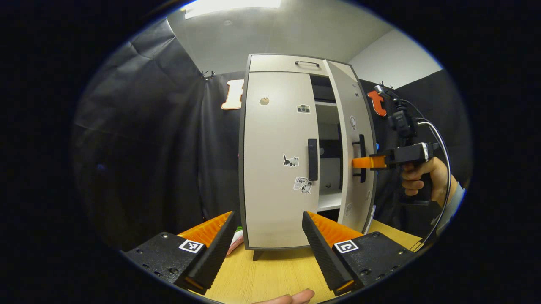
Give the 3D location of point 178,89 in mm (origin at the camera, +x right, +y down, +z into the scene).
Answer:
(-517, -414, 544)

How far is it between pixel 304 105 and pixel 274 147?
0.666ft

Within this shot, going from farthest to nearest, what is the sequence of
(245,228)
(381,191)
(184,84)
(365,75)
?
1. (365,75)
2. (381,191)
3. (184,84)
4. (245,228)

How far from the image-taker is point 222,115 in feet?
2.76

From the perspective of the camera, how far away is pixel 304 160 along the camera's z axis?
42.6 cm

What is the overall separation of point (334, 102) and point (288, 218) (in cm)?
76.4

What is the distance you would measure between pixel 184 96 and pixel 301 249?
1.17 metres

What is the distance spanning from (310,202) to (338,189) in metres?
0.40

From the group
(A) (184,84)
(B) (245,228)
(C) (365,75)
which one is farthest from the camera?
(C) (365,75)

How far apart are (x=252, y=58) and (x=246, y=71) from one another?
115 millimetres

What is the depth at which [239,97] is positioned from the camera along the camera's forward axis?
2.757 feet

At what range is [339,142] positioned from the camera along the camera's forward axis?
0.73 metres

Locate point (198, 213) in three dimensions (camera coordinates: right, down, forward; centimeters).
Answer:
(-49.5, 46.7, 75.4)

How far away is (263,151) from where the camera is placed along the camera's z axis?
423 mm

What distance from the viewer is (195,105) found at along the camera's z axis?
759mm

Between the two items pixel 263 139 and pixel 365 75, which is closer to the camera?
pixel 263 139

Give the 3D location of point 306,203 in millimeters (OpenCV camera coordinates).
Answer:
(123, 193, 424)

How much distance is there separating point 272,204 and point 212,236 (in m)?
0.36

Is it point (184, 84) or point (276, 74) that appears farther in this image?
point (184, 84)

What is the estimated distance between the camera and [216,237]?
3.31 inches

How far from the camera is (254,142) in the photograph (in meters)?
0.42

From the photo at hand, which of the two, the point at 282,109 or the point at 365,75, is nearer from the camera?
the point at 282,109

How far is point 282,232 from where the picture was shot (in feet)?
1.39
